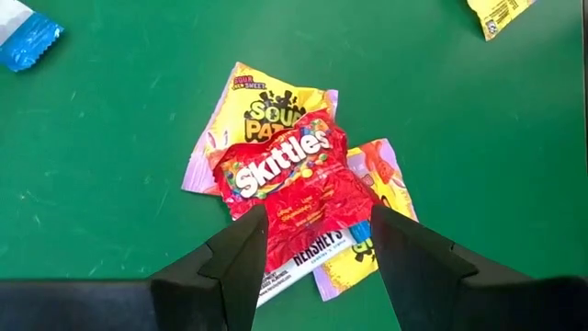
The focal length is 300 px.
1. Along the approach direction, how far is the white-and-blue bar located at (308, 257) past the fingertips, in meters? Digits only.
0.040
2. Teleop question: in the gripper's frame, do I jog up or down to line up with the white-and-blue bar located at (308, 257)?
down
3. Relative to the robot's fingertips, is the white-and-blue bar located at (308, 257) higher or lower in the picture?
lower
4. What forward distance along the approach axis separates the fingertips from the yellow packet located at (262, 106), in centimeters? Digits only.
7.6
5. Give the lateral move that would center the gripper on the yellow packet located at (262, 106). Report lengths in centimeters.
left by 3.0
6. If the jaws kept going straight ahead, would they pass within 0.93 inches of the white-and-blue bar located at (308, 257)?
no
